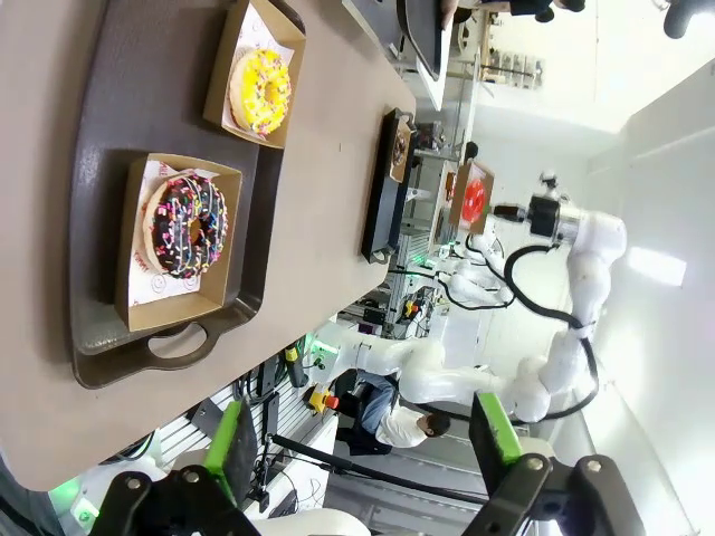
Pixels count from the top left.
Operator: At what distance from the camera does point (351,171) appear? In m, please. Roughly is fine. Return JSON.
Robot: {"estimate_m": 0.8}
Operator: Estimate how far from the lens point (343,277) is. In m, please. Roughly is fine. Return JSON.
Robot: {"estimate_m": 0.9}
Operator: In three-dimensional space, how far apart are point (343,277) and point (351,171)? In m, please. Roughly is fine. Return JSON.
Robot: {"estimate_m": 0.2}
Operator: How far is point (341,102) located from point (550,285)? In m, please. Roughly is fine. Return JSON.
Robot: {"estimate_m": 4.4}
Operator: Need the closer of point (464,115) and point (341,102) to the camera. Return JSON.
Robot: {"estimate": "point (341,102)"}
Operator: quick q: point (663,219) farther from cam than point (550,285)? Return JSON.
Robot: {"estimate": false}
Operator: how far away is point (499,65) from the camera in this shot
In m, please. Roughly is fine. Return JSON.
Robot: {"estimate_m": 4.1}
